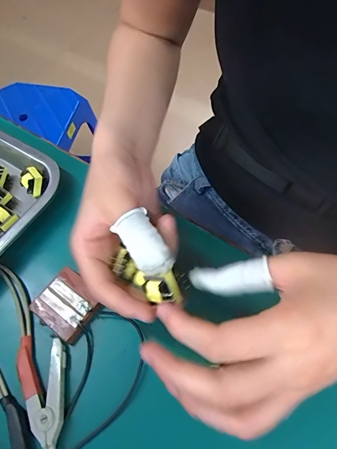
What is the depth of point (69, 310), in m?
0.276
